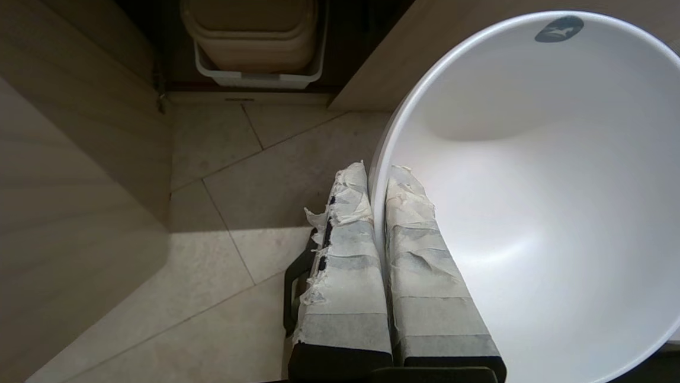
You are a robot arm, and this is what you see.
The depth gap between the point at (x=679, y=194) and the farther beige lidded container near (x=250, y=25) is 57.0 cm.
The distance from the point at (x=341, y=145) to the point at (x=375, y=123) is 11.9 cm.
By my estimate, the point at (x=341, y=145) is 110.7 cm from the camera.
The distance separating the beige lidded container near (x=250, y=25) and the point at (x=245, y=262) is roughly 63.3 cm.
